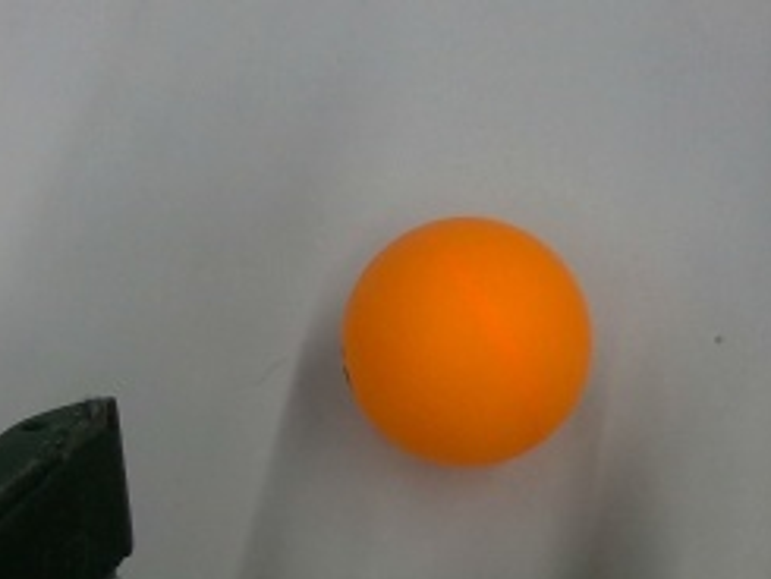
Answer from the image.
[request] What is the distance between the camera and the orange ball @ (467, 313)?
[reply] 3.8 inches.
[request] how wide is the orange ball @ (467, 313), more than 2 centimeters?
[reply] Yes.
